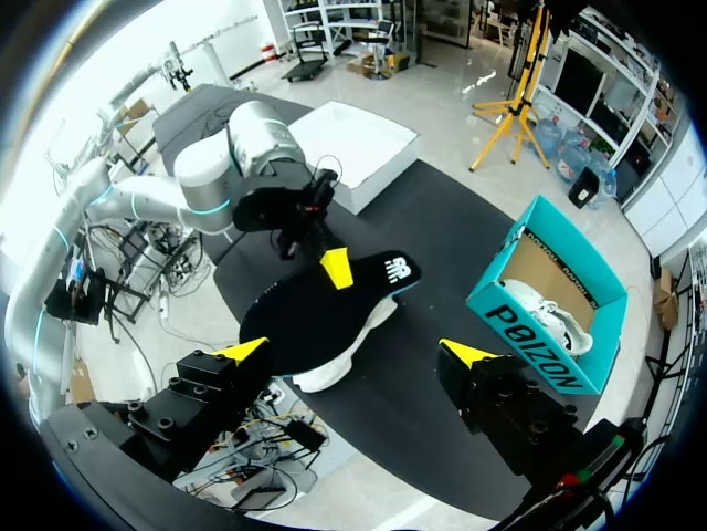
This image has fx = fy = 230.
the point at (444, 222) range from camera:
575 mm.
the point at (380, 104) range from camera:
2098 mm.
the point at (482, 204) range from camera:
586 mm.
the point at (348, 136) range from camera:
739 mm.
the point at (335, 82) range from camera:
2465 mm.
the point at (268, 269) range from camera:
582 mm.
